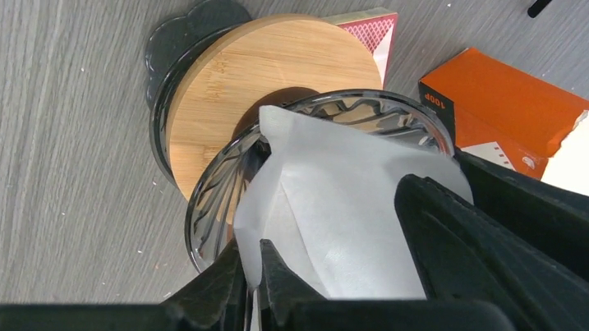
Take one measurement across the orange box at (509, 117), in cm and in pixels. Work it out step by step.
Physical size ≈ 12.2 cm
Edges: (423, 78), (560, 141)
Size in the image = sqrt((560 - 423)^2 + (141 - 78)^2) = 151 px
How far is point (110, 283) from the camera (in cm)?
34.0
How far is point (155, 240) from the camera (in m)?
0.33
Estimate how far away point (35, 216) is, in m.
0.27
